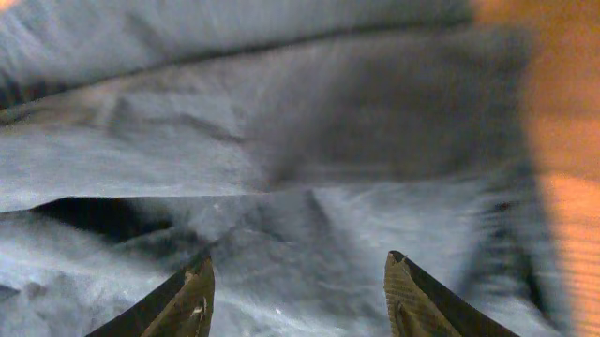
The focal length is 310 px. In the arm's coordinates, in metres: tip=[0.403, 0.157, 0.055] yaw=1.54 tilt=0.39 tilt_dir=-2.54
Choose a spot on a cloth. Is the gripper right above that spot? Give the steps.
Cloth: pixel (311, 150)
Where the gripper would land: (329, 215)
Offset right in the image ≈ -0.010 m
Offset up in the image ≈ 0.036 m
Image right, in the arm's axes = (cos(yaw), sin(yaw)) = (cos(1.54), sin(1.54)) = (0.031, 1.000)
Image up, in the arm's axes = (-sin(yaw), cos(yaw)) = (-1.000, 0.031)
Move = offset right × image right + offset up × image up = -0.010 × (0.031, 1.000) + 0.036 × (-1.000, 0.031) = (-0.036, -0.009) m
Target = tip + move = (0.403, 0.157) + (-0.036, -0.009) = (0.367, 0.148) m
Distance to move = √((-0.036)² + (-0.009)²) = 0.037 m
Lined up (within 0.02 m)? 0.037 ≥ 0.02, so no
